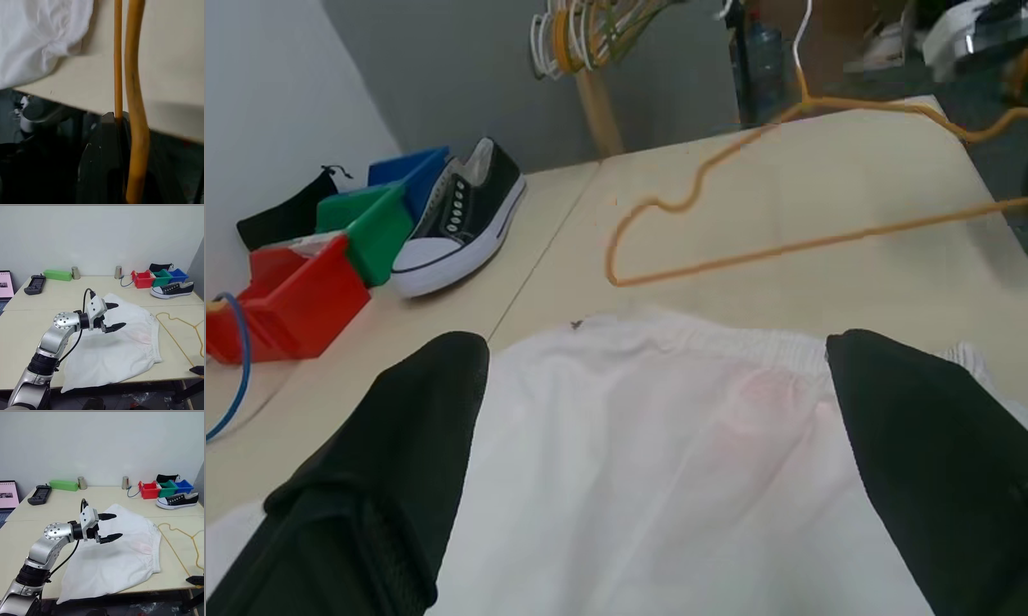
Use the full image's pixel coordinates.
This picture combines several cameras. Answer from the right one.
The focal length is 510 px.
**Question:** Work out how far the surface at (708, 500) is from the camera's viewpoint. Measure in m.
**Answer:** It's about 0.223 m away.

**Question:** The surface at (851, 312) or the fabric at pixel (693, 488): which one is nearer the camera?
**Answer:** The nearer one is the fabric at pixel (693, 488).

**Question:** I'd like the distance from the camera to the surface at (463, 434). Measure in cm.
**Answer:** It's 8.7 cm away.

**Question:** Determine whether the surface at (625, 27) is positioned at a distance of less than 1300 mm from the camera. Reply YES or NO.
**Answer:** YES

